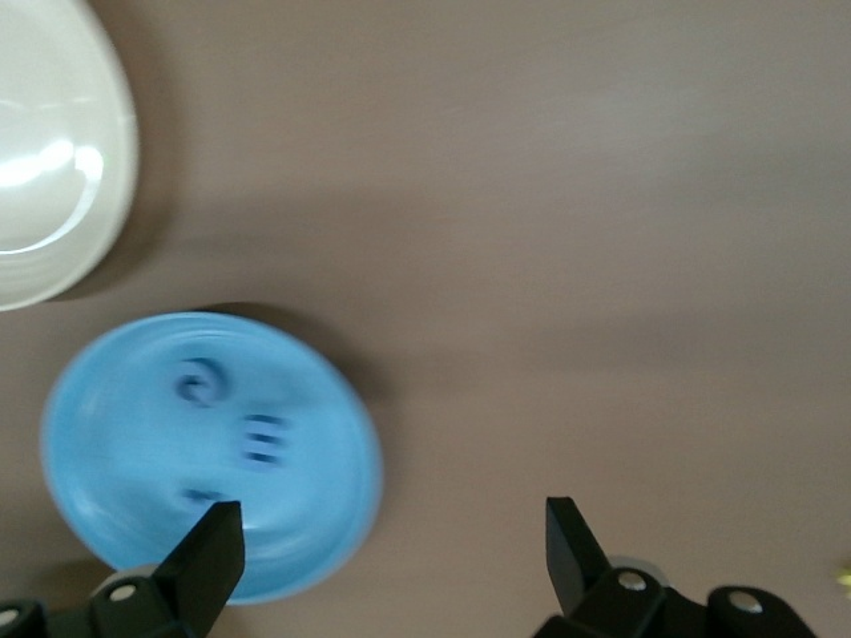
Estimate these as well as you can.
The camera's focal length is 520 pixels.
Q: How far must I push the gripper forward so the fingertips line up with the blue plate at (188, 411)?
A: About 16 centimetres.
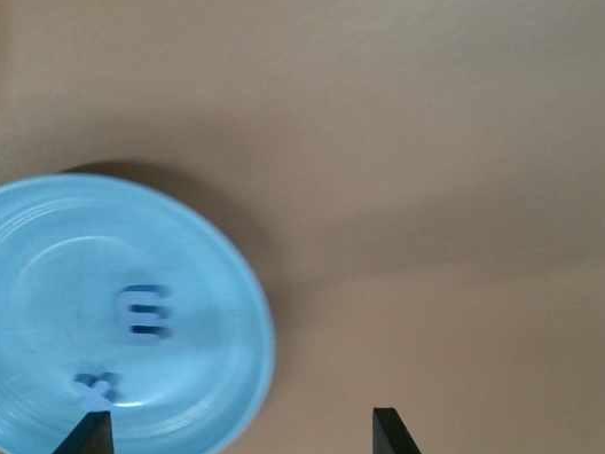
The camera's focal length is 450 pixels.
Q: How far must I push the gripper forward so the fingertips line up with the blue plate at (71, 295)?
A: About 10 centimetres.
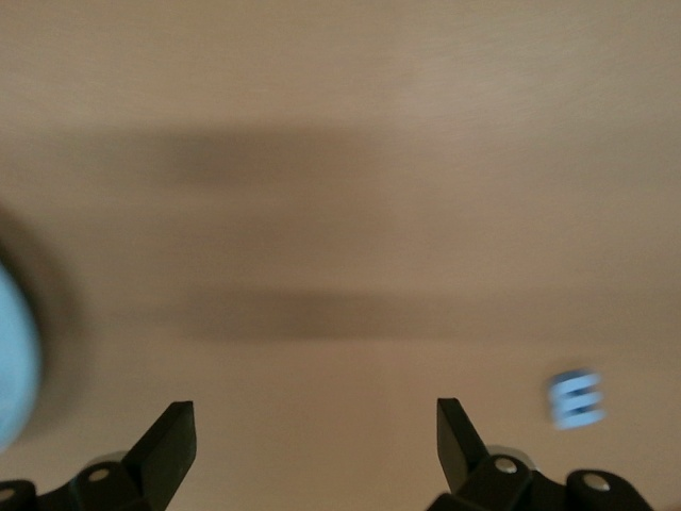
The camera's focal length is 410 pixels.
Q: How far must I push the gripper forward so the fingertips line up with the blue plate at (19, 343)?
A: About 8 centimetres.
